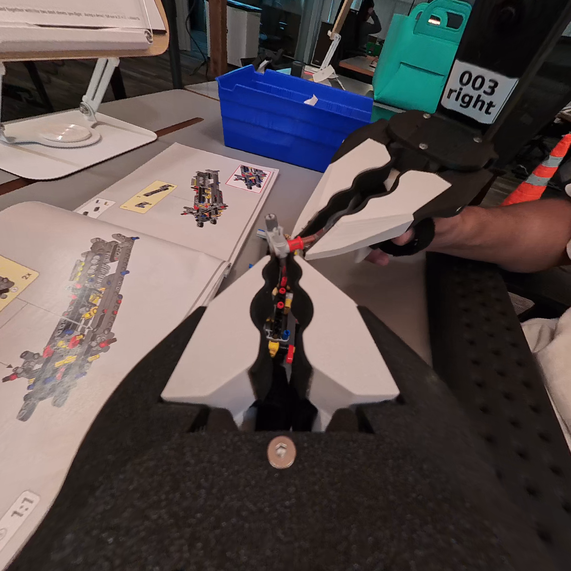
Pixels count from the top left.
closer to camera: pixel (323, 98) or pixel (500, 241)?
Answer:
Pixel (500, 241).
Does pixel (9, 202) fall at a range of less than 600 mm from the camera?
Answer:
Yes.
Next: pixel (488, 379) or pixel (128, 1), which is closer to the camera?
Answer:
Pixel (488, 379).
what depth is pixel (116, 313) at
I need it in millimeters.
Answer:
Around 199 mm.
What's the range from the camera to pixel (181, 161) in millimeters?
Answer:
Around 394 mm.
